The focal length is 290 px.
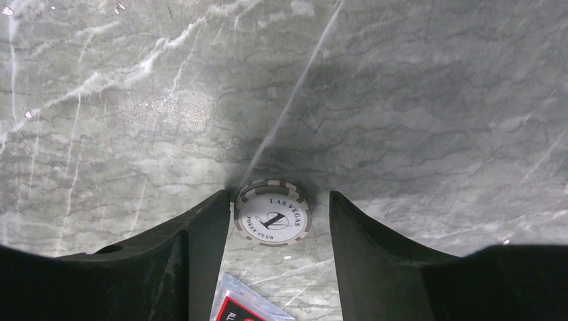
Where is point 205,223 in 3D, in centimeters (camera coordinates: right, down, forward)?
(-3.1, 2.4, 10.6)

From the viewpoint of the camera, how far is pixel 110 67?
0.117 meters

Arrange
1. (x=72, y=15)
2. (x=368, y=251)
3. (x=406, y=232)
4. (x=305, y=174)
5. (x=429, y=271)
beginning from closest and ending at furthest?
(x=429, y=271), (x=368, y=251), (x=72, y=15), (x=305, y=174), (x=406, y=232)

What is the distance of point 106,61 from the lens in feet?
0.379

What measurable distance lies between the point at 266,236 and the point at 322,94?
0.261ft

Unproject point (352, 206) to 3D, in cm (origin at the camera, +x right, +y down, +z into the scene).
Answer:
(2.5, 1.9, 11.5)

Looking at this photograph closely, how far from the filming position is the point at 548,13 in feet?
0.348

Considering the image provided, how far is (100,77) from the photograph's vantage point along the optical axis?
0.391 ft

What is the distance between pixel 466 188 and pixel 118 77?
6.77 inches

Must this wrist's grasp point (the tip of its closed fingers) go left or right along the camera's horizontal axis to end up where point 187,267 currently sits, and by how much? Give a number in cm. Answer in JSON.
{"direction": "left", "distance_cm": 2.5}

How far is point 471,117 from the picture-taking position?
0.419 feet

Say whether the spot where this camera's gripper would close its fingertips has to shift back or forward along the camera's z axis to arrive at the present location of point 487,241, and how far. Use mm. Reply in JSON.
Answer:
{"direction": "forward", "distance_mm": 21}

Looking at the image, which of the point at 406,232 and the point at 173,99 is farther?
the point at 406,232

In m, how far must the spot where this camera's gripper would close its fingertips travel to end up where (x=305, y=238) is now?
0.037

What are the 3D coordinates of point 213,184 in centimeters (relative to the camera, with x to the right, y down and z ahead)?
(-3.9, 1.3, 14.8)

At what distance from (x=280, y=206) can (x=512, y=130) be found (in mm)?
113

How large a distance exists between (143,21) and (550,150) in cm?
18.7

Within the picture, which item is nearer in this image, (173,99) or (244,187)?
(173,99)

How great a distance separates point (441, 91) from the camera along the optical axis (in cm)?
12.2

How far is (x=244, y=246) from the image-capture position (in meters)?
0.172

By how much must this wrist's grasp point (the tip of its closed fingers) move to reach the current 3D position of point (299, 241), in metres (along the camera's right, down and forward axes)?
(0.011, 0.030, 0.021)

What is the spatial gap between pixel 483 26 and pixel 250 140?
10.4 cm

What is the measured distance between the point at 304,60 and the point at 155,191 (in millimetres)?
101

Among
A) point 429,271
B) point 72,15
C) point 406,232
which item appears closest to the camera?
point 429,271

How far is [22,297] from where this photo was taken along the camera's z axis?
0.129ft

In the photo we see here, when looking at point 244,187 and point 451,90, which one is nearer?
point 451,90

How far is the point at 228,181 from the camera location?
0.482 ft
